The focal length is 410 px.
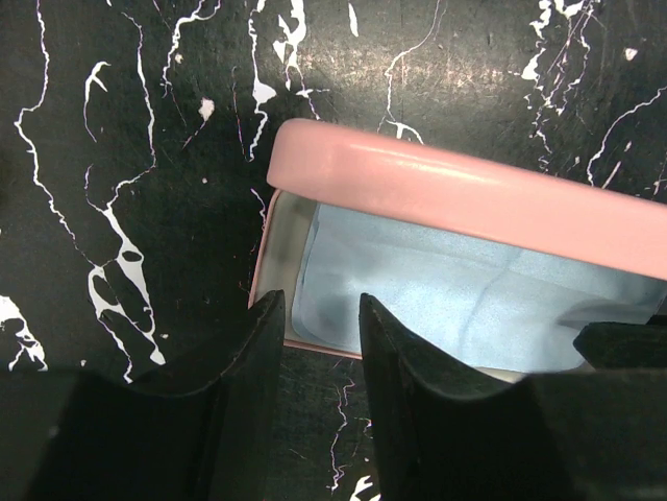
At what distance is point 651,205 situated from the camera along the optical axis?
0.265 ft

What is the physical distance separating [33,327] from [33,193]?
0.059 m

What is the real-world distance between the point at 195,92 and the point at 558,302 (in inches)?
6.23

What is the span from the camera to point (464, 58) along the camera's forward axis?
0.476ft

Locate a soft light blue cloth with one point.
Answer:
(417, 292)

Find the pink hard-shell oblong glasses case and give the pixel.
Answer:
(273, 261)

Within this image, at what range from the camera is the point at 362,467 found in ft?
0.680

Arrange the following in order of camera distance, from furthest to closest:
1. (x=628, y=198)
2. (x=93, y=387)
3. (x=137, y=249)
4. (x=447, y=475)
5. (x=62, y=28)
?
(x=137, y=249) > (x=62, y=28) > (x=628, y=198) > (x=447, y=475) > (x=93, y=387)

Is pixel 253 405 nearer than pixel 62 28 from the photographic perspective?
Yes

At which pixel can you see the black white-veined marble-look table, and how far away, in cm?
(125, 157), 15.0 cm

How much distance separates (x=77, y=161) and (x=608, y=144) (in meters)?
0.203

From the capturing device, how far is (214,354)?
0.088 metres

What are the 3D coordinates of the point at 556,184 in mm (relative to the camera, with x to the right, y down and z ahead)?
(44, -13, 78)

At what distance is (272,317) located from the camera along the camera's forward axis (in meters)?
0.123

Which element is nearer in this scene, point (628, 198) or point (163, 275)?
point (628, 198)

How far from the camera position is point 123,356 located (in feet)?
0.585

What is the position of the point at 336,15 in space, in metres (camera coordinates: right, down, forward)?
(0.004, -0.082, 0.139)

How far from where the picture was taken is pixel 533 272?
0.494 feet

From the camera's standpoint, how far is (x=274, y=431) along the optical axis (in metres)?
0.197

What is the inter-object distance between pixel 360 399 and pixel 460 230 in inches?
5.36
